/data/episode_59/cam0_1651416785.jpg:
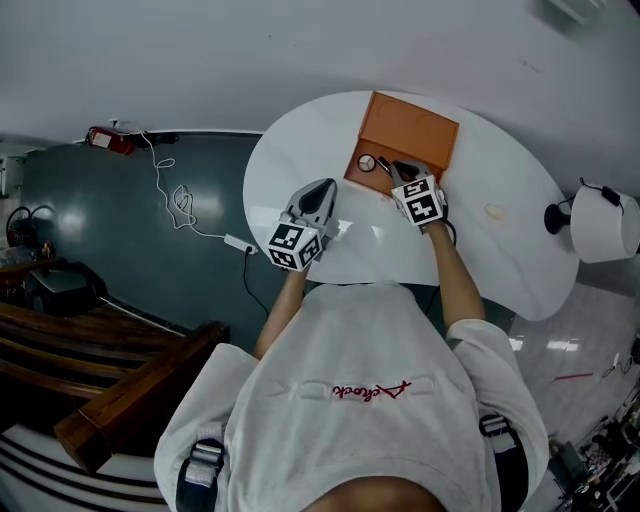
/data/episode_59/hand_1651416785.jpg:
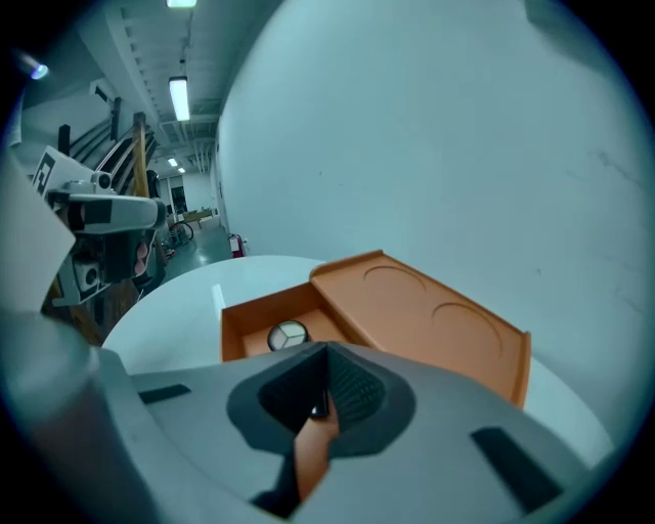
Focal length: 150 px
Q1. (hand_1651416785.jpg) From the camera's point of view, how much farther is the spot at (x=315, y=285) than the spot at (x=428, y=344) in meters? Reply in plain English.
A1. Approximately 0.079 meters.

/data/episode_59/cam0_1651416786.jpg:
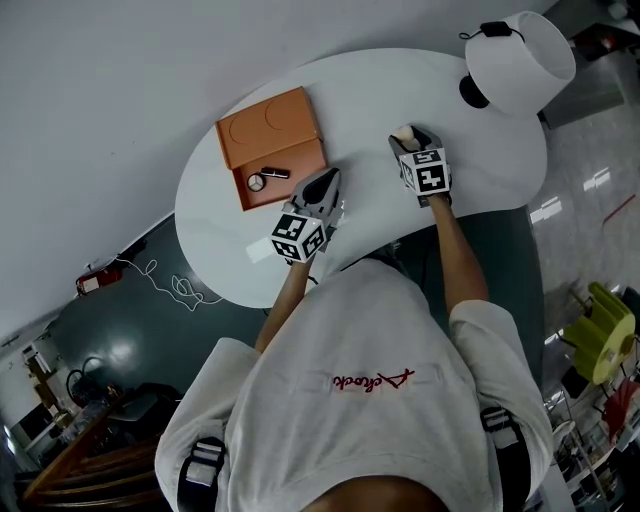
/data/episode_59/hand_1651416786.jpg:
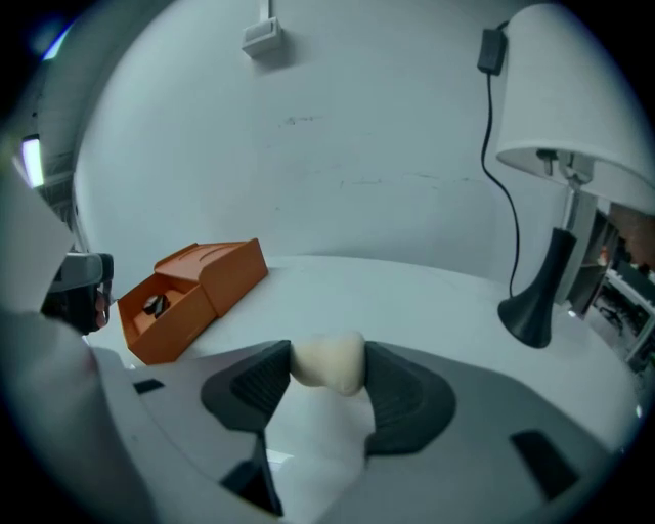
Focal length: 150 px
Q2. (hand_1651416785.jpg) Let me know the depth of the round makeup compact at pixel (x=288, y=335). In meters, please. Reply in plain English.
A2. Its depth is about 0.174 meters.

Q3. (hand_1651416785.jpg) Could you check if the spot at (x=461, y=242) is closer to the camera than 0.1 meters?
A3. No

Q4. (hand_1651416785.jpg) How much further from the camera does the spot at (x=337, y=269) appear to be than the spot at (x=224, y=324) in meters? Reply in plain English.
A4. Just about 0.071 meters.

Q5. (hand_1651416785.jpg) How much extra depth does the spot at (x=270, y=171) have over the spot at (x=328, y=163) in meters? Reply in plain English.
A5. The spot at (x=270, y=171) is farther by 0.287 meters.

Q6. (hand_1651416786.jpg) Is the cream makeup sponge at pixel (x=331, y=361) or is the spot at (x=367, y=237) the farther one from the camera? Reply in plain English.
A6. The farther one is the spot at (x=367, y=237).

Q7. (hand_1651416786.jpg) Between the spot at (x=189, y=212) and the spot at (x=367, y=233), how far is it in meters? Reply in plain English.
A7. Just about 0.538 meters.

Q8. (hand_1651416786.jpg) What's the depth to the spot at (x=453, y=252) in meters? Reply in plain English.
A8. 0.335 meters from the camera.

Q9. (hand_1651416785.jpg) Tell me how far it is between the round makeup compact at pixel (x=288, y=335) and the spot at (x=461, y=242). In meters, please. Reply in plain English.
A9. Roughly 0.288 meters in a straight line.

